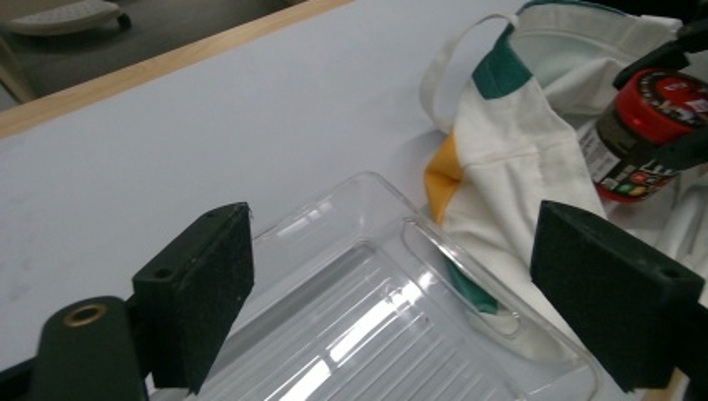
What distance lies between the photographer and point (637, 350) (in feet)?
0.21

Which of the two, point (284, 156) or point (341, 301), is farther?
point (284, 156)

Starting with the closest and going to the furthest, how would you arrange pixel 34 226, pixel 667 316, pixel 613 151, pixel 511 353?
pixel 667 316
pixel 511 353
pixel 613 151
pixel 34 226

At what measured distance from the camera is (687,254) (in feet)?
0.76

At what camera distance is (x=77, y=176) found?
12.41 inches

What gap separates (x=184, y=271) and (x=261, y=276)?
0.661ft

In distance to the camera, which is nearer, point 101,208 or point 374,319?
point 374,319

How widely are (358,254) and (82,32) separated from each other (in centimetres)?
190.3

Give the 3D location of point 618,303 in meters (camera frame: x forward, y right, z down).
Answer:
(0.068, 0.050, 0.020)

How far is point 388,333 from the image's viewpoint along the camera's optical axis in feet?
0.77

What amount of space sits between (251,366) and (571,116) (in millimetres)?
366

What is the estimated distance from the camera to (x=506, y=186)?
221 millimetres

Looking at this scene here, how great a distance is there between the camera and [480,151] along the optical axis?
23.7 cm

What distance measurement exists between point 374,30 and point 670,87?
325 mm

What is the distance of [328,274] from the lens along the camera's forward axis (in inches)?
10.23

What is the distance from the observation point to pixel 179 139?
1.127 feet

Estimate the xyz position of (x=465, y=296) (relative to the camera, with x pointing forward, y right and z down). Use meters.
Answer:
(0.240, 0.073, 0.064)

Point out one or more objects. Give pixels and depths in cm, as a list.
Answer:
- tray (351,333): 23.5 cm
- held jar (642,126): 22.9 cm
- bag (501,157): 22.7 cm
